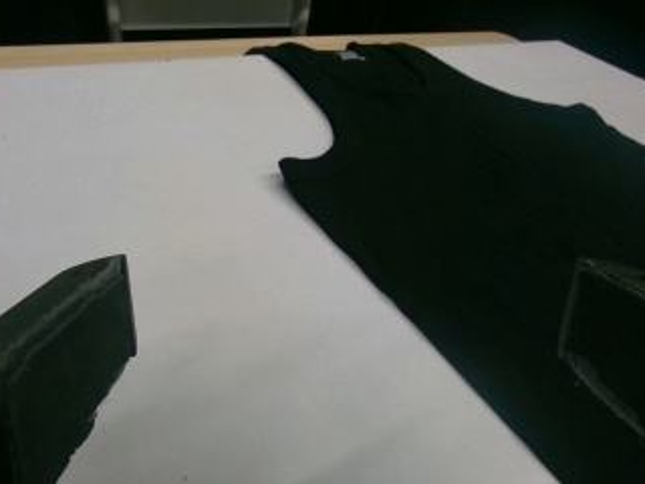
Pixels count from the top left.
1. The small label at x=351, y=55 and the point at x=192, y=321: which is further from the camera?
small label at x=351, y=55
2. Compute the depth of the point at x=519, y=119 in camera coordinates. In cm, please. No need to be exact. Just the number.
41
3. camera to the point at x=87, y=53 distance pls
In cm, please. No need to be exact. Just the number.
40
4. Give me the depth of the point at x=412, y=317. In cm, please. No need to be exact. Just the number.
21
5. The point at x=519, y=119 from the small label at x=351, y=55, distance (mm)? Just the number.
177
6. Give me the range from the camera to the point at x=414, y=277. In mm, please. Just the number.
229
